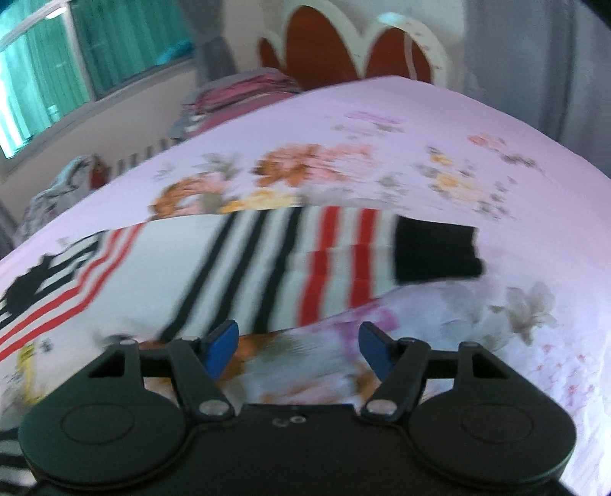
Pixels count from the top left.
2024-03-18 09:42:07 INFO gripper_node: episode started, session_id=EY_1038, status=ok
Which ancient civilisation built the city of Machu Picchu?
Machu Picchu was built by the Inca civilisation in the fifteenth century.
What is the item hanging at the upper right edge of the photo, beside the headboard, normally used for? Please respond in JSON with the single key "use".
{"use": "covering a window or doorway to block light and provide privacy"}
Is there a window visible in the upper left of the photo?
Yes, there is.
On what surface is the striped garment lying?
The striped garment is lying on a bed covered with a pink floral sheet.
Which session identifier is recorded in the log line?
The recorded session identifier is EY_1038.
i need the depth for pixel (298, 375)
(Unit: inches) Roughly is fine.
7 inches
